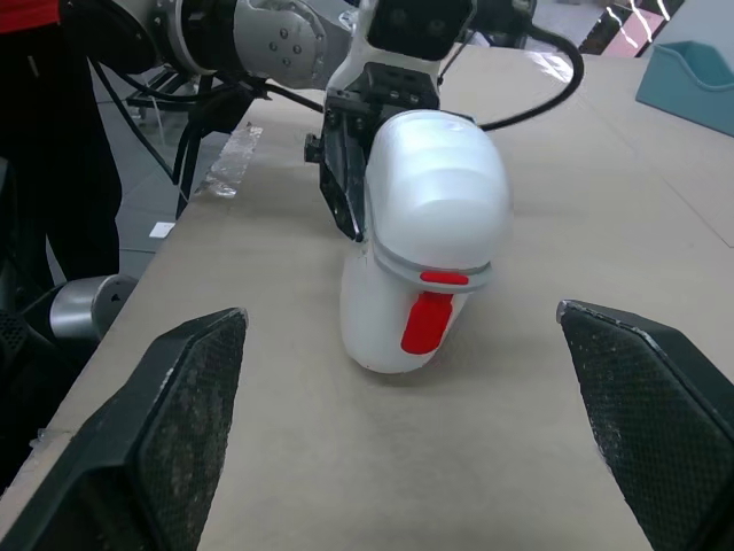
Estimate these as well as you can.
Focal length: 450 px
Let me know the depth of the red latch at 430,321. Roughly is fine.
approx. 161 mm

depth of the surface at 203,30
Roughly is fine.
approx. 284 mm

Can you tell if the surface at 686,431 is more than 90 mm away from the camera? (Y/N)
N

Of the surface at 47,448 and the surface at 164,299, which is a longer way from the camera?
the surface at 164,299

